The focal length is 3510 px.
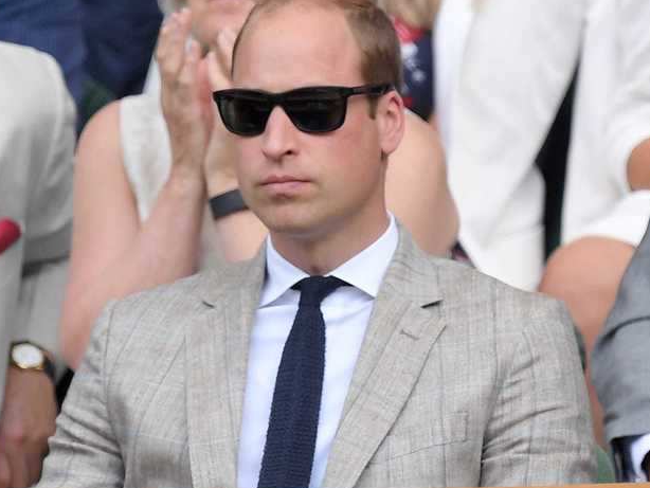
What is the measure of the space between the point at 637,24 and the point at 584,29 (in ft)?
1.17

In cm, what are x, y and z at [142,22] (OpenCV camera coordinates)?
(-44, -54, 850)

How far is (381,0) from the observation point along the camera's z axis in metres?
6.43

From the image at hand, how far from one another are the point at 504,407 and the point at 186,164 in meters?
1.60

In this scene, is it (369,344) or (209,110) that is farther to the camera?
(209,110)

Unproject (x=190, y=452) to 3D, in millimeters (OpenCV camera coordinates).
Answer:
(-167, 258, 4344)

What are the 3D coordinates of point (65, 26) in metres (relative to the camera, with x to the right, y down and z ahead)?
(-0.52, -0.43, 7.03)

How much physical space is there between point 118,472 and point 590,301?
1.45 meters

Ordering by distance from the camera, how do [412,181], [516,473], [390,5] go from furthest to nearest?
[390,5], [412,181], [516,473]

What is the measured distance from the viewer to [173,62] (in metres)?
5.80

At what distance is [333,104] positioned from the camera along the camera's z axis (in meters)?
4.45

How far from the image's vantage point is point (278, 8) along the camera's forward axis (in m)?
4.59

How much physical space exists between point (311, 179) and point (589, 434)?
472 millimetres

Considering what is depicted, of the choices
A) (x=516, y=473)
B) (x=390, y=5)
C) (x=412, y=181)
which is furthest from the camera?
(x=390, y=5)

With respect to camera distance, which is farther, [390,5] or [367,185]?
[390,5]

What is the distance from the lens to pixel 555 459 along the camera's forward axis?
4.25 m

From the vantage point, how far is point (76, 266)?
5785 millimetres

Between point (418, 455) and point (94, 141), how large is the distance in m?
2.02

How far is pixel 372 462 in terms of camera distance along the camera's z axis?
425cm

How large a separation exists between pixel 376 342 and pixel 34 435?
1.49m

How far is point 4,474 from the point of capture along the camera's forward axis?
225 inches

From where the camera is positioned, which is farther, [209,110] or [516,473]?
[209,110]

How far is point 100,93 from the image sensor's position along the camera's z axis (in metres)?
7.95
